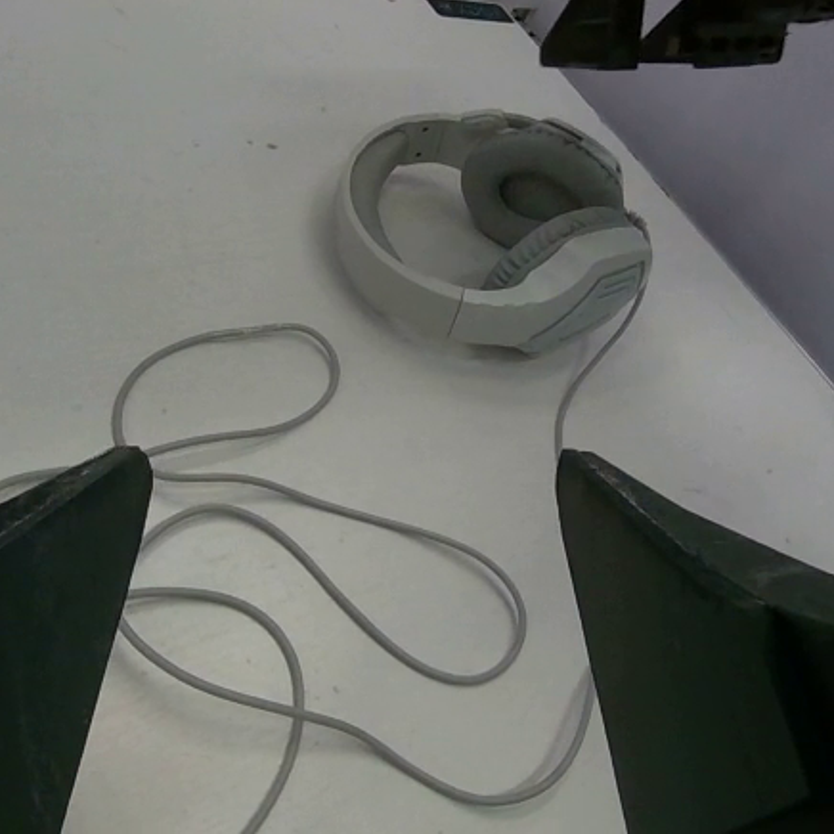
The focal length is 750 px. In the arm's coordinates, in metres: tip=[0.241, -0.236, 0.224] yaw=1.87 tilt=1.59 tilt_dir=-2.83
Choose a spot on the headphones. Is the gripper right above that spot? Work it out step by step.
Headphones: at (494, 230)
Going straight down, the gripper lands at: (158, 736)
Gap right in the picture ≈ 0.170 m
Gap up in the picture ≈ 0.364 m
Picture right, in the arm's axes = (cos(yaw), sin(yaw)) = (cos(1.87), sin(1.87)) = (-0.295, 0.956)
Picture up, in the arm's axes = (-sin(yaw), cos(yaw)) = (-0.956, -0.295)
Move = gap right × picture right + gap up × picture up = 0.170 × (-0.295, 0.956) + 0.364 × (-0.956, -0.295) = (-0.398, 0.055) m
Target = tip + move = (0.241, -0.236) + (-0.398, 0.055) = (-0.157, -0.181) m
Distance to move = √((-0.398)² + 0.055²) = 0.402 m
Lined up (within 0.02 m)? 0.402 ≥ 0.02, so no
